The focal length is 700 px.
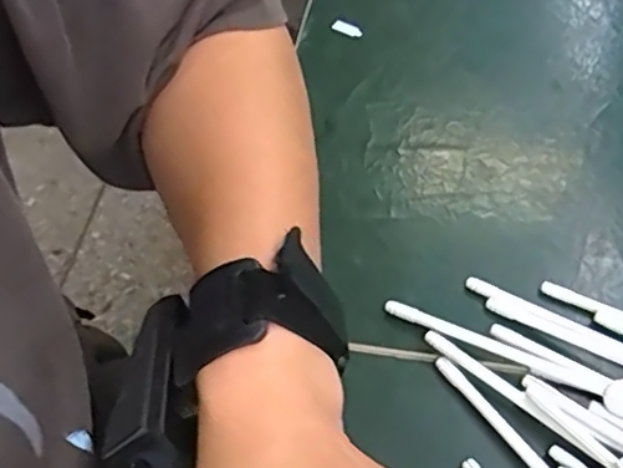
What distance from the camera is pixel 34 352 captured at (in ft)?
0.88

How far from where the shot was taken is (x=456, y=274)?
322 millimetres

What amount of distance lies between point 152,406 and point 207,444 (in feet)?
0.14

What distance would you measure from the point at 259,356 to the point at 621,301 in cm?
17.2

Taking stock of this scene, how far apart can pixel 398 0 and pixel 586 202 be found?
0.577 ft

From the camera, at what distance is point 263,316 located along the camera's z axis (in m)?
0.23

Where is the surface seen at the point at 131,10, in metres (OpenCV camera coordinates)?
(-0.066, -0.084, 0.285)

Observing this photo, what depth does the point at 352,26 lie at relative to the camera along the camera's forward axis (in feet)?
1.36

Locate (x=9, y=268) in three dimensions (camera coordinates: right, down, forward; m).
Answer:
(-0.101, 0.013, 0.257)

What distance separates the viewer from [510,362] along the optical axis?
0.29 metres

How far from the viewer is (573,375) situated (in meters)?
0.28

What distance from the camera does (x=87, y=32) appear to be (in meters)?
0.29

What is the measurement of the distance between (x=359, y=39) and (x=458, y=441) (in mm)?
238

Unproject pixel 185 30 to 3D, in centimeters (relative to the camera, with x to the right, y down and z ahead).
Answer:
(-5.0, -8.4, 31.1)

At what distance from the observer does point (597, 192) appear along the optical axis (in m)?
0.33

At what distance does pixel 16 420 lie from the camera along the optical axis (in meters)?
0.26

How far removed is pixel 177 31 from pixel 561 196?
7.45 inches
